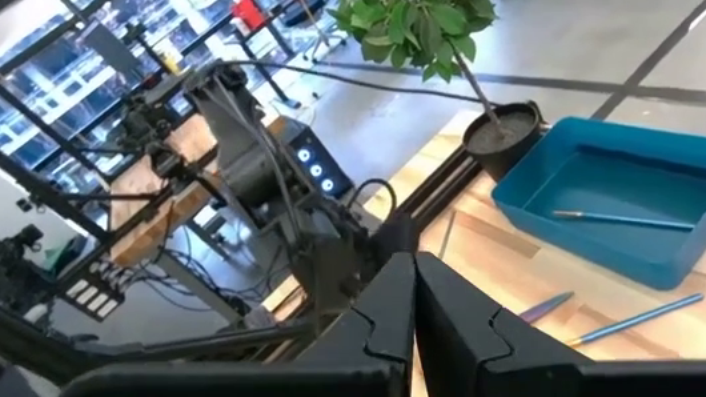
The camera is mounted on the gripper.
1. Let me know the depth of pixel (157, 135). In m, please. A rough figure will do. Just the number.
1.7
2. Let me know the depth of pixel (277, 351). In m, please. A rough figure will do. Just the number.
0.7
3. Let me know the depth of pixel (526, 169). In m, please. A rough figure will do. Just the number.
0.6
4. Let me know the depth of pixel (59, 312). In m, please. A rough figure will do. Just the number.
1.6
5. Let me know the depth of pixel (232, 39). In m, please. A rough figure will do. Just the number.
4.0
6. Let me know the depth of pixel (177, 185). In m, please. A rough figure will do. Just the number.
1.6
7. What's the distance to pixel (626, 75) from the camera position? In m, please. A rough figure will do. Just the number.
2.1
